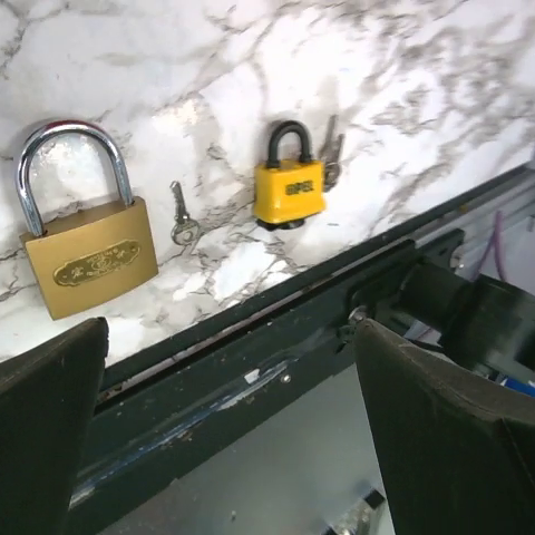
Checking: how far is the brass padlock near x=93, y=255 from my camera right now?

23.1 centimetres.

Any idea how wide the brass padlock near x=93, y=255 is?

5.4 centimetres.

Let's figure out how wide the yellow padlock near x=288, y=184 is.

4.7 centimetres.

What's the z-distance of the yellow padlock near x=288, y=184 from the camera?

28.4 centimetres.

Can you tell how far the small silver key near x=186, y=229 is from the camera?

28.1 centimetres.

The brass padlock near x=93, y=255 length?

9.7 centimetres.

